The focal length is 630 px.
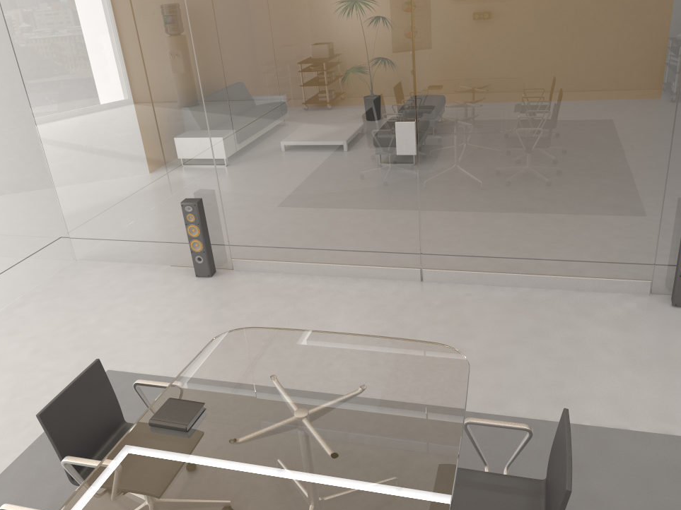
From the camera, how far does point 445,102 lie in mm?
4473

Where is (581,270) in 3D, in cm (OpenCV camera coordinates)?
(182, 11, 471)

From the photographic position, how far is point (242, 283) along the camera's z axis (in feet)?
17.7

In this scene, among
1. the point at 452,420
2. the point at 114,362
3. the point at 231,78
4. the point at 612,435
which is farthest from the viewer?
the point at 231,78

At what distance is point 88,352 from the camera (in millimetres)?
4598

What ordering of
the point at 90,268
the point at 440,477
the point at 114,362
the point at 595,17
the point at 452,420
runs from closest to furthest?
the point at 440,477, the point at 452,420, the point at 595,17, the point at 114,362, the point at 90,268

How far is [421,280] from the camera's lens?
514cm

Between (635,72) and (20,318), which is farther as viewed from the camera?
(20,318)

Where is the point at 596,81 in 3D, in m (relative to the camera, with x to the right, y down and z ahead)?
(1.69, -1.15, 4.13)

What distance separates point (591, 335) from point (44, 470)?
349cm

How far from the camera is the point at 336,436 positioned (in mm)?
2490

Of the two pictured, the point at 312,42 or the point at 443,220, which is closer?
the point at 312,42

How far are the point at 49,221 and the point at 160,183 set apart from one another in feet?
3.99

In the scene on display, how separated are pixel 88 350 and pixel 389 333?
2.21 meters

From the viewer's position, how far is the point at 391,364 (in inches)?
114

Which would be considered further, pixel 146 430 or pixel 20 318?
pixel 20 318

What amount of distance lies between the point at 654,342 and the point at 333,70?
291 centimetres

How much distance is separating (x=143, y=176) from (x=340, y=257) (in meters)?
1.88

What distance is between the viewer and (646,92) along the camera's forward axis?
4.07 m

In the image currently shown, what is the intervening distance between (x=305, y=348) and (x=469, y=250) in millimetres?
2232

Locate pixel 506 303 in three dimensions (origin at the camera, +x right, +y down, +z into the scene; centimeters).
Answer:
(125, 37, 471)

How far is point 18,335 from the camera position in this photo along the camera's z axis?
493cm

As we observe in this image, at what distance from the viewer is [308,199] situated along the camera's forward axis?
5125mm
